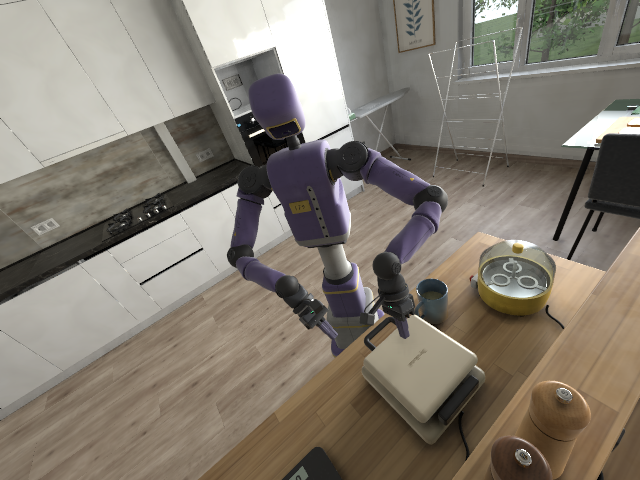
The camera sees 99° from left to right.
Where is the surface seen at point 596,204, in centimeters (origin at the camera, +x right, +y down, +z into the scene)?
(161.7, -20.8, 160.5)

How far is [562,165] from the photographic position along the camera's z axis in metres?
2.775

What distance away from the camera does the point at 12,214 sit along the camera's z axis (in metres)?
2.223

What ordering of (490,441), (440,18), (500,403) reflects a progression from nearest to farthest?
1. (490,441)
2. (500,403)
3. (440,18)

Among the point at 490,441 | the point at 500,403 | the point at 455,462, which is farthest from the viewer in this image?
the point at 500,403

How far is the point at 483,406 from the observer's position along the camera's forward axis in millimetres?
624

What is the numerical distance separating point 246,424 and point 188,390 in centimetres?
57.3

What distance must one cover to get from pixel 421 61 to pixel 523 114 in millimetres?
1350

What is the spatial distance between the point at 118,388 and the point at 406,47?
459.5 centimetres

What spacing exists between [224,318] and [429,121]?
351.2cm

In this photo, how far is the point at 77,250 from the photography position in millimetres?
2175

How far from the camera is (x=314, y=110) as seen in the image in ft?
9.141

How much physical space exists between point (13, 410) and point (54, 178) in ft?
6.288

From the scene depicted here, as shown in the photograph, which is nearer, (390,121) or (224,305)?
(224,305)

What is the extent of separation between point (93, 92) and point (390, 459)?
281.6 cm

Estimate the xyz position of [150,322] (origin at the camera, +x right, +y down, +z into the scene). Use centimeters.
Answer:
(-161.2, 78.5, 261.0)

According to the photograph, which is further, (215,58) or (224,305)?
(224,305)

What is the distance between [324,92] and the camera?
2.781 meters

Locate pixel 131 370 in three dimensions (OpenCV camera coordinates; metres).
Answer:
(-1.533, 1.061, 2.233)

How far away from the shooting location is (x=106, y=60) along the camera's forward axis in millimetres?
2022

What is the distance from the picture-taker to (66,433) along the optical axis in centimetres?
193.4

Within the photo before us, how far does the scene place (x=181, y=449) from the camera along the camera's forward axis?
5.330 ft

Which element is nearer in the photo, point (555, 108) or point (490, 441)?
point (490, 441)
